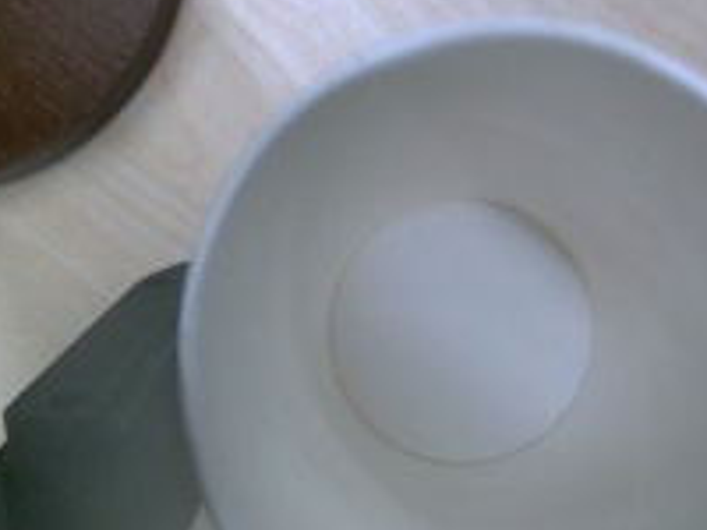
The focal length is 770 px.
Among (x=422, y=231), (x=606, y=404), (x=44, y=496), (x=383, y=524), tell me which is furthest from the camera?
(x=422, y=231)

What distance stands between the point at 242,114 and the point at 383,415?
0.068 meters

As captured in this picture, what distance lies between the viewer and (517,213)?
148 mm

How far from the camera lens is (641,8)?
152 mm

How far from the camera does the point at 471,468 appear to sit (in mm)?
146

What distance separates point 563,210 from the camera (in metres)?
0.129

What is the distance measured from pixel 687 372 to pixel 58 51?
12.7 centimetres

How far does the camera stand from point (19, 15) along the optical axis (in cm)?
15.4

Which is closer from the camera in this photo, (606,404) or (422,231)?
(606,404)

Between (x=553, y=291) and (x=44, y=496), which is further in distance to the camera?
(x=553, y=291)

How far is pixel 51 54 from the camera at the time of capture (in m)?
0.153

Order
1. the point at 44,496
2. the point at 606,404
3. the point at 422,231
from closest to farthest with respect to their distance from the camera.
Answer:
the point at 44,496 → the point at 606,404 → the point at 422,231

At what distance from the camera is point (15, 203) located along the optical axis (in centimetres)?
16.7

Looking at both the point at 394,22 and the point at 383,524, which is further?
the point at 394,22

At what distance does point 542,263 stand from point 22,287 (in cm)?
10.7

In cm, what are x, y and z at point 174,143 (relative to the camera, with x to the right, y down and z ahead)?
(-3.6, -2.5, 16.3)

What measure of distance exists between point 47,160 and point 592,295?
0.365ft

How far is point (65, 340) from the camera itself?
167 mm

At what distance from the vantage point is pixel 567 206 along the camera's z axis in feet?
0.411

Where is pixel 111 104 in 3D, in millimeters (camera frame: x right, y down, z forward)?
(-47, -32, 158)

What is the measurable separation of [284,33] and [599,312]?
0.085m

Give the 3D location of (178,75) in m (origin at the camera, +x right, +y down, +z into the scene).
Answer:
(-0.035, -0.039, 0.163)
